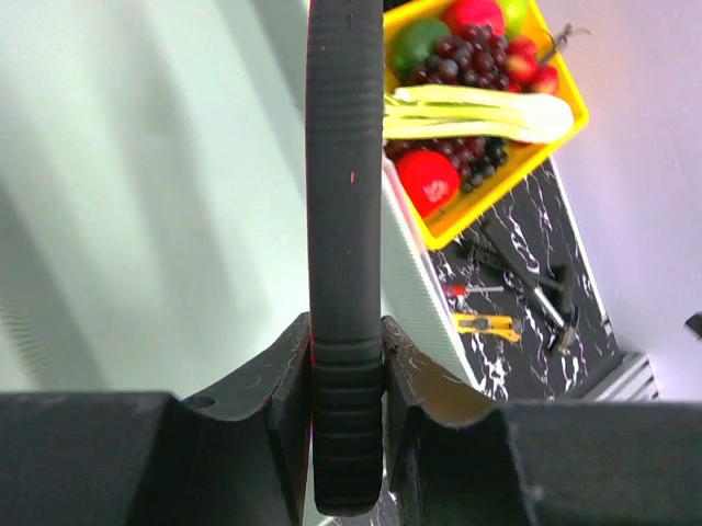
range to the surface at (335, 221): 9.1 cm
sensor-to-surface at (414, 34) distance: 49.3 cm
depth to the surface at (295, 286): 22.3 cm
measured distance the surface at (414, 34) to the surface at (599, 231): 45.3 cm
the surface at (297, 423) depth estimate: 9.2 cm
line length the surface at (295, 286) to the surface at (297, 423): 13.5 cm
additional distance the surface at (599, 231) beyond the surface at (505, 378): 12.8 cm
